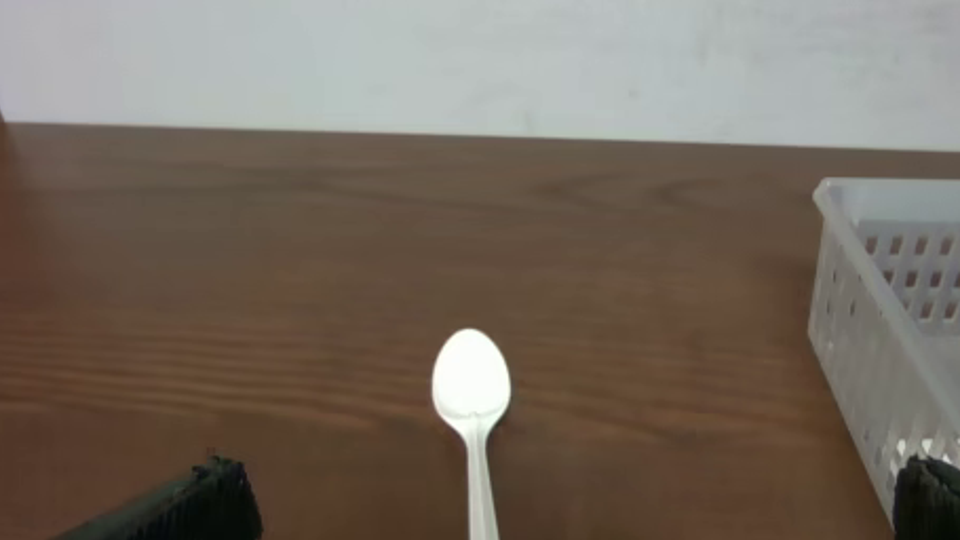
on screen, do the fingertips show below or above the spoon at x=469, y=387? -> below
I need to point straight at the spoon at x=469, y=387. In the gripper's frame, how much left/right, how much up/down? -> 4.7cm to the left, 13.1cm down
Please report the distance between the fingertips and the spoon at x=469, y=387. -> 24.2cm
